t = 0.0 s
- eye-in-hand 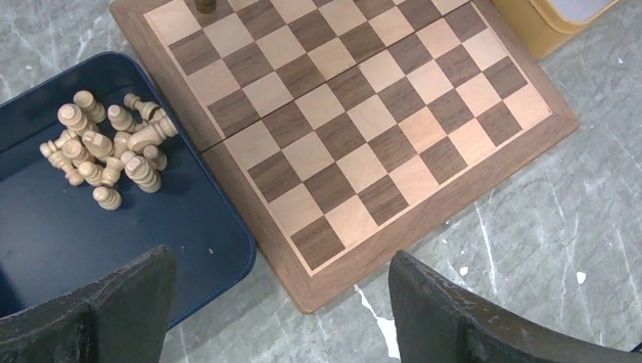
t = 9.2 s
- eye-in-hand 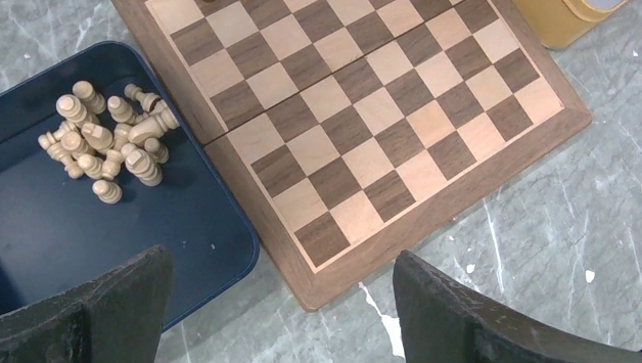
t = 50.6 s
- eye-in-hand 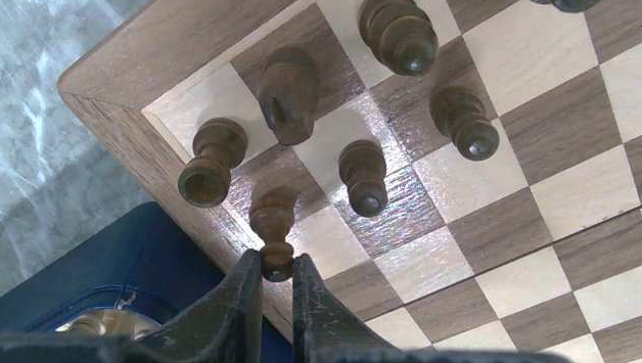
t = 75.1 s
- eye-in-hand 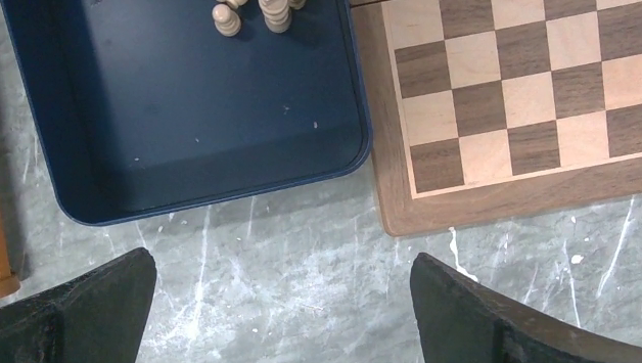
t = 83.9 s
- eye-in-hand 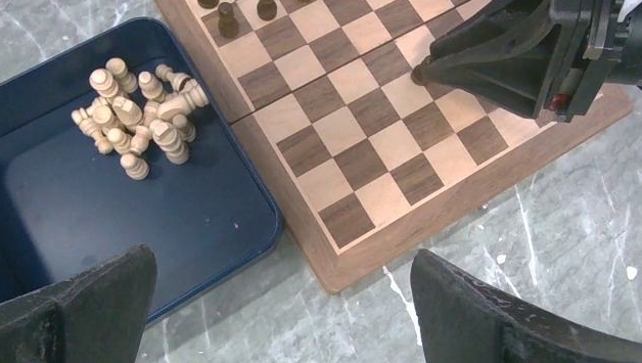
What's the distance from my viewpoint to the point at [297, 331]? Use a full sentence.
In this image, the depth of the point at [297, 331] is roughly 12.5 inches.
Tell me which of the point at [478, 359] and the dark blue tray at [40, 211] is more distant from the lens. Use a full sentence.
In this photo, of the point at [478, 359] and the dark blue tray at [40, 211], the more distant one is the dark blue tray at [40, 211].
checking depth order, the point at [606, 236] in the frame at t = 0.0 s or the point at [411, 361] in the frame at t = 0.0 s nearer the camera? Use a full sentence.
Of the point at [606, 236] in the frame at t = 0.0 s and the point at [411, 361] in the frame at t = 0.0 s, the lower depth value goes to the point at [411, 361] in the frame at t = 0.0 s.
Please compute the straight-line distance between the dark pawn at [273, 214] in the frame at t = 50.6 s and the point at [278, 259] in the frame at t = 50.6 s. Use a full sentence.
The 3D distance between the dark pawn at [273, 214] in the frame at t = 50.6 s and the point at [278, 259] in the frame at t = 50.6 s comes to 0.8 inches.
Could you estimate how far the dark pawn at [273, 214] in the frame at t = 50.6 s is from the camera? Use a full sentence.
The dark pawn at [273, 214] in the frame at t = 50.6 s lies at roughly 5.8 inches from the camera.
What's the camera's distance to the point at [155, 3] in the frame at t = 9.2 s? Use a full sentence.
The camera's distance to the point at [155, 3] in the frame at t = 9.2 s comes out to 13.3 inches.
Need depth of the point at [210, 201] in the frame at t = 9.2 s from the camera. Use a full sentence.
From the look of it, the point at [210, 201] in the frame at t = 9.2 s is 13.2 inches from the camera.
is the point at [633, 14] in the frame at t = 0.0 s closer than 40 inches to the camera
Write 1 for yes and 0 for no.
1
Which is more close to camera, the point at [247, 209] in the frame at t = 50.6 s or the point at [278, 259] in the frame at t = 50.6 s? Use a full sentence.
Of the two, the point at [247, 209] in the frame at t = 50.6 s and the point at [278, 259] in the frame at t = 50.6 s, the one nearest the camera is the point at [278, 259] in the frame at t = 50.6 s.
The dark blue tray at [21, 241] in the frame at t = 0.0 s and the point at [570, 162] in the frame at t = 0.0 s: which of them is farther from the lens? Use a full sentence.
When the dark blue tray at [21, 241] in the frame at t = 0.0 s and the point at [570, 162] in the frame at t = 0.0 s are compared by camera distance, the farther is the point at [570, 162] in the frame at t = 0.0 s.
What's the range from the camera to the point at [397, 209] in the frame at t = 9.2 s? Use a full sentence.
Measured from the camera, the point at [397, 209] in the frame at t = 9.2 s is 13.2 inches away.
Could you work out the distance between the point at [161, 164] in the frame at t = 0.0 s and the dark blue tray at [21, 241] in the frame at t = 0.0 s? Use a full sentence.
The real-world distance between the point at [161, 164] in the frame at t = 0.0 s and the dark blue tray at [21, 241] in the frame at t = 0.0 s is approximately 4.6 inches.
